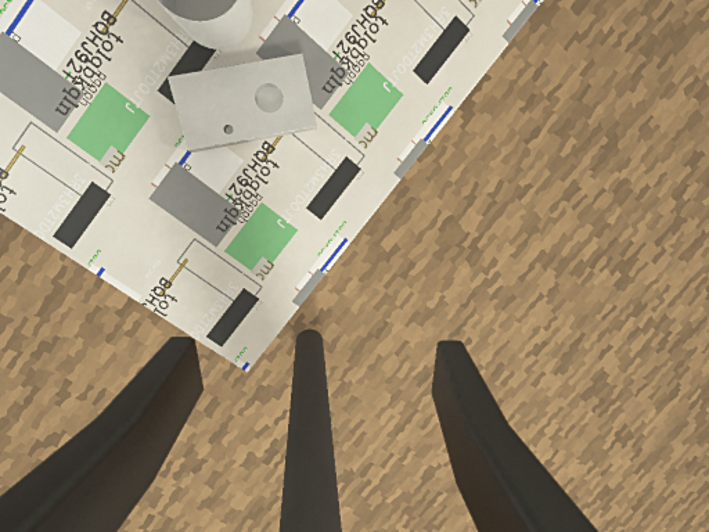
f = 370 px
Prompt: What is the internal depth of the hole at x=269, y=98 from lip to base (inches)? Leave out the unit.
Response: 0.5

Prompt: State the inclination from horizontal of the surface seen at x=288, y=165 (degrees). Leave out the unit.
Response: 0

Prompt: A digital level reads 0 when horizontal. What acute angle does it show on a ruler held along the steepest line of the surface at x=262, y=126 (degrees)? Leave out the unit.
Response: 0

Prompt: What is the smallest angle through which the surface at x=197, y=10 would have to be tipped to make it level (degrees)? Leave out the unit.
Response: 0

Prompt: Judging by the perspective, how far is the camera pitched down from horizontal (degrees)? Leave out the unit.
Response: 77

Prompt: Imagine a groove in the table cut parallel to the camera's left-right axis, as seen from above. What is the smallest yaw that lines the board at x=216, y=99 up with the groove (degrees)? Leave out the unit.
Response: 11

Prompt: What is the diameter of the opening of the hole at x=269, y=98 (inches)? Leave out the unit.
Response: 1.1

